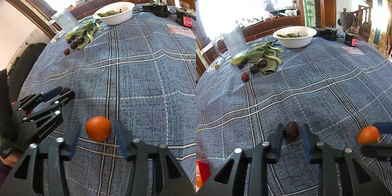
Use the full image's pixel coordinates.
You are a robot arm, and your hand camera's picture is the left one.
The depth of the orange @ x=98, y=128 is 0.10 m.
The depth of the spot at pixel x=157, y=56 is 0.12 m.
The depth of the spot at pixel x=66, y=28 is 0.30 m.
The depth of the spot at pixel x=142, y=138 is 0.10 m.
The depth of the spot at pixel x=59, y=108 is 0.13 m.
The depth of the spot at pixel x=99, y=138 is 0.10 m.
